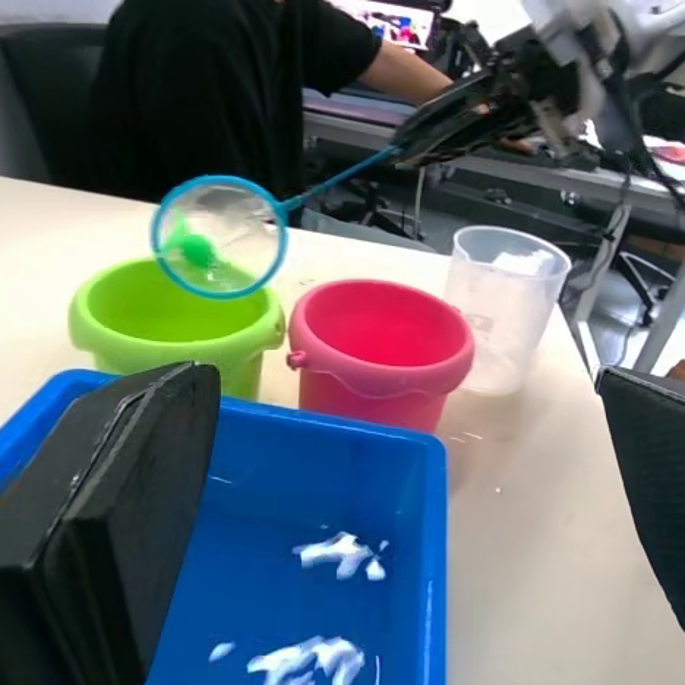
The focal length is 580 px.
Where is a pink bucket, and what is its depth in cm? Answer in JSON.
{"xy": [392, 352], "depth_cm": 39.8}
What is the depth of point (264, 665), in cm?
23.8
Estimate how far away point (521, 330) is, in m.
0.424
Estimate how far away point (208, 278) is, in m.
0.342
